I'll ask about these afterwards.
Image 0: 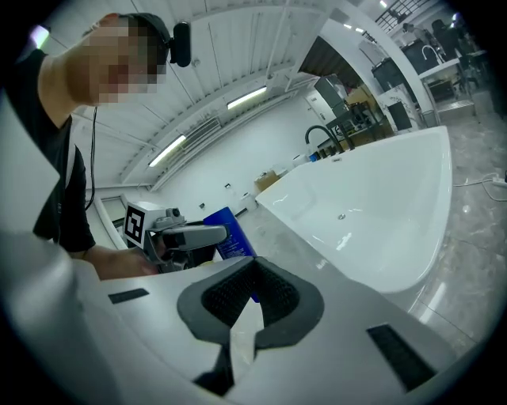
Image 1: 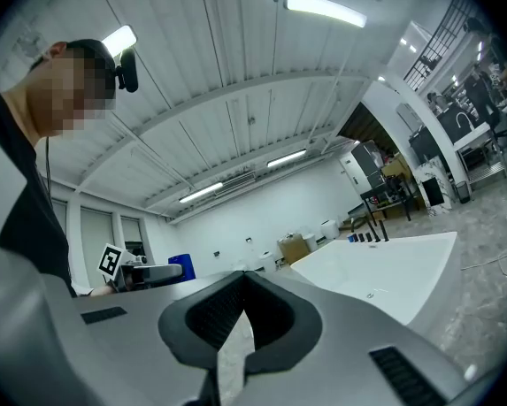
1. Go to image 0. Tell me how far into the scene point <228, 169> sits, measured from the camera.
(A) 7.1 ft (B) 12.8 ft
B
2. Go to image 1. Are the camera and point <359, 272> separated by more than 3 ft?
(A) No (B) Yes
B
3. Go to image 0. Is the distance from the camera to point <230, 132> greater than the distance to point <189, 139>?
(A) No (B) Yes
B
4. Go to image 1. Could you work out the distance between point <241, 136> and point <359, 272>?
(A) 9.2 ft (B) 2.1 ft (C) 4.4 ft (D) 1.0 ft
A
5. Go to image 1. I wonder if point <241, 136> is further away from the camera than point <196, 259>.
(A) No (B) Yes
A
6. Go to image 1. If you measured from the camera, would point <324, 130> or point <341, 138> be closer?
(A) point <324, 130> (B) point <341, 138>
A
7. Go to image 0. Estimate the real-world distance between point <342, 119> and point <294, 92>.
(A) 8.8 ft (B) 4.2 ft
A
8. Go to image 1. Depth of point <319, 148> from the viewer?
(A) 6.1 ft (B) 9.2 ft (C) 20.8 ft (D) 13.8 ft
D
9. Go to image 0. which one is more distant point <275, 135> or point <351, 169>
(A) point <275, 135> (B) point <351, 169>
A
